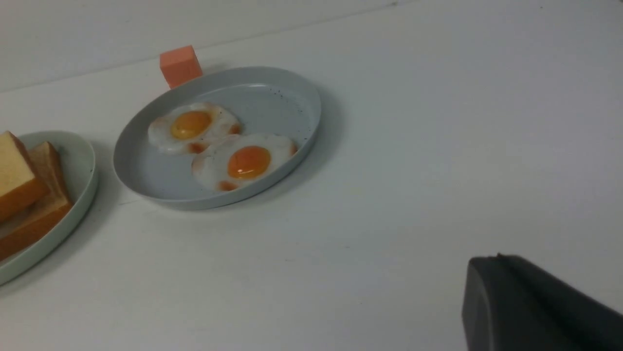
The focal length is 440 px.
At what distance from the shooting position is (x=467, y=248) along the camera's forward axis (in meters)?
0.276

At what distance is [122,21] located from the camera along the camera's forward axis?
53.0cm

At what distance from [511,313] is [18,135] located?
1.793ft

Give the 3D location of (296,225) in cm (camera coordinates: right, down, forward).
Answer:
(-1.7, 3.0, 31.5)

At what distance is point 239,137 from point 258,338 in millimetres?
192

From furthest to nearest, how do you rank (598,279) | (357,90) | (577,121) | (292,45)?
(292,45) → (357,90) → (577,121) → (598,279)

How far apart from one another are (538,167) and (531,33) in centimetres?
19.5

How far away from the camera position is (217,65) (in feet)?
1.704

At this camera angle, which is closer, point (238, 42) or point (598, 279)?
point (598, 279)

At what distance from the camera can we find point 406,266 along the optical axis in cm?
27.4

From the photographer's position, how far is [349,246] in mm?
293

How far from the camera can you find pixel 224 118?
1.365 ft

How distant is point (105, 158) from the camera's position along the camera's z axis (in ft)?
1.385

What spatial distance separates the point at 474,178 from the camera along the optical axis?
0.316m

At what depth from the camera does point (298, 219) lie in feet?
1.047

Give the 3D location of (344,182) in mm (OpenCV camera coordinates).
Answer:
(18, -1, 338)

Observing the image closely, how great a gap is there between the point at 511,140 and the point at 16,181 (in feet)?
1.225

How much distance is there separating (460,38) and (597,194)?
0.235 metres

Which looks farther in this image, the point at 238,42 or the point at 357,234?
the point at 238,42

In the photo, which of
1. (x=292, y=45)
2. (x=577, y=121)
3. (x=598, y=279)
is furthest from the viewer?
(x=292, y=45)

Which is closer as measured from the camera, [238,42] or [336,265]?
[336,265]

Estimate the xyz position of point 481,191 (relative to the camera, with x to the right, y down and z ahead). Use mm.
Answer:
(111, 6, 306)

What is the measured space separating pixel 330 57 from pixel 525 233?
291 millimetres
